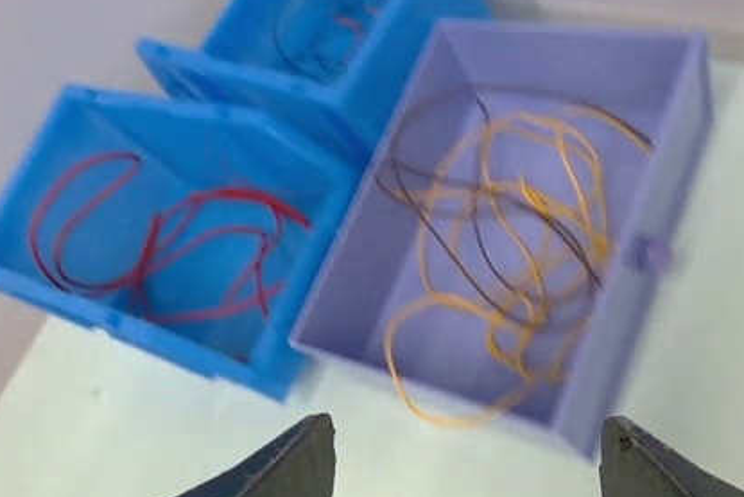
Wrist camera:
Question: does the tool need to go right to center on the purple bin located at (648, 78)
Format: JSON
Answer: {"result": true}

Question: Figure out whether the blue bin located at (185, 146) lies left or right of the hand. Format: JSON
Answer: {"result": "left"}

